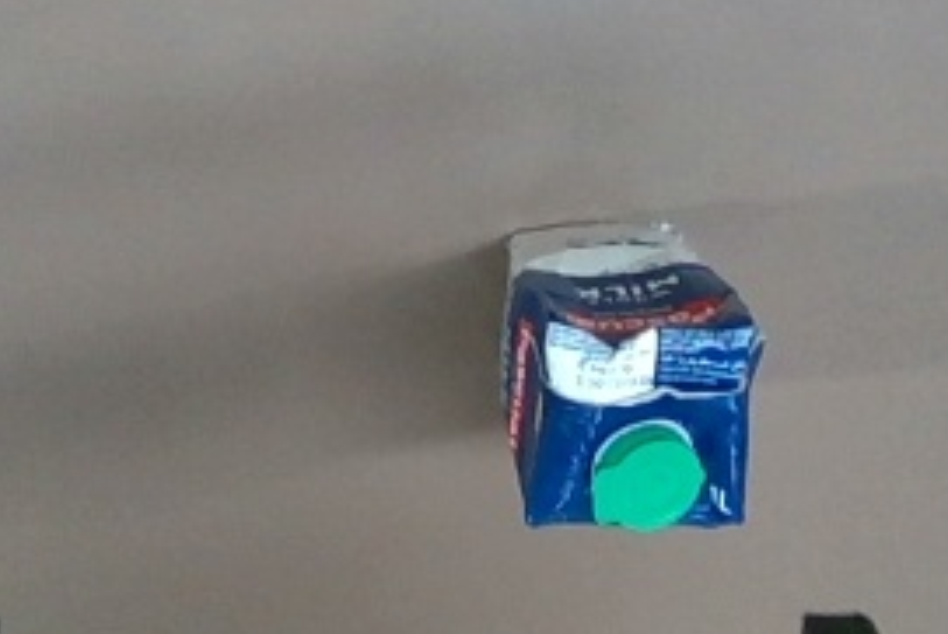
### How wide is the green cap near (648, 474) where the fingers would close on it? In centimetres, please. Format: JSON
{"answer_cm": 3.4}

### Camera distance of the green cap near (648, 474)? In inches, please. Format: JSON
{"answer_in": 15.8}

